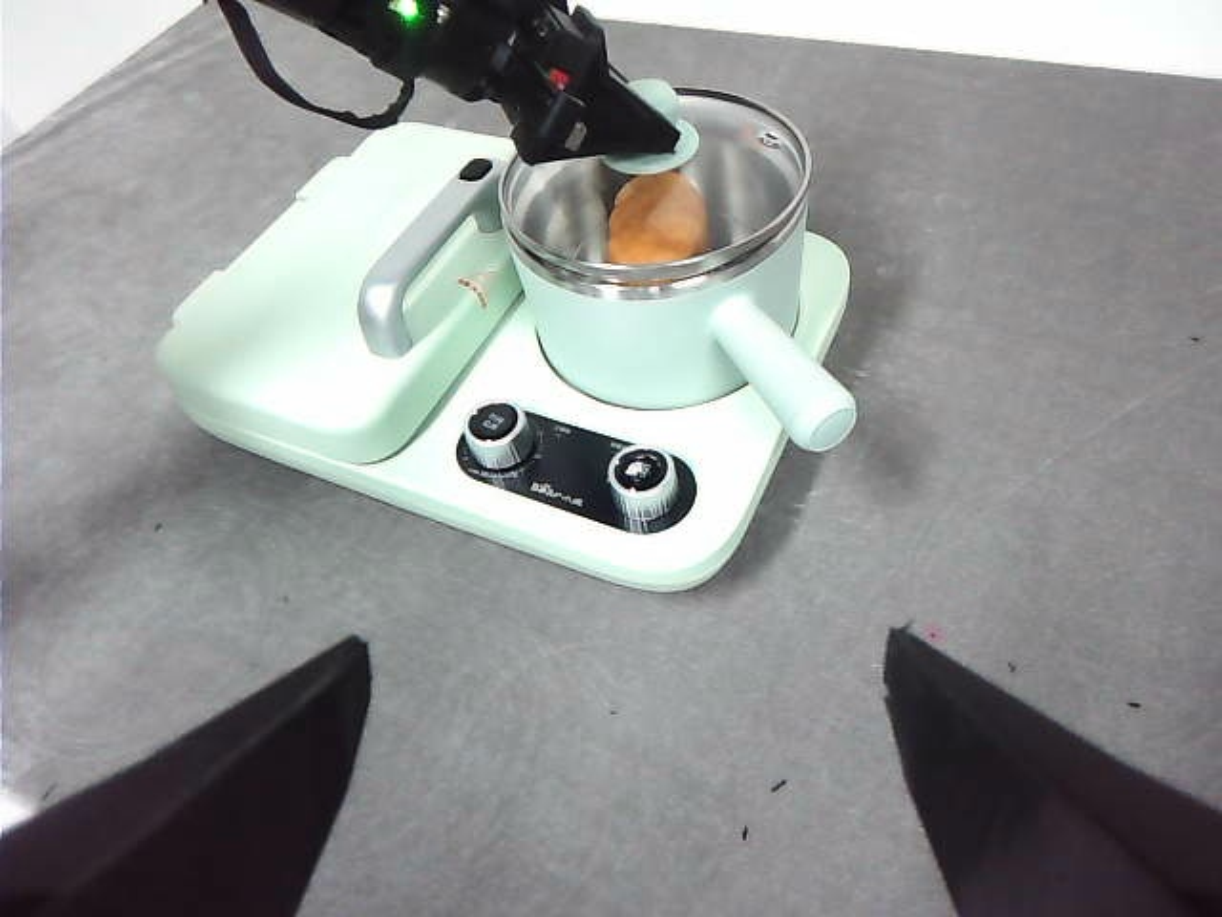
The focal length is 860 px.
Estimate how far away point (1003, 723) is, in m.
0.09
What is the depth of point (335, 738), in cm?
10.9
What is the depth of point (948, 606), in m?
0.43
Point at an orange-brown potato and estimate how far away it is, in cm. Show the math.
Location: (659, 214)
Endpoints: (610, 217), (707, 217)
Span in pixels = 707 − 610 = 97 px
Real span ≈ 5.0 cm
Depth = focal length × real span / span in pixels = 860 × 5.0 / 97 = 44.3 cm
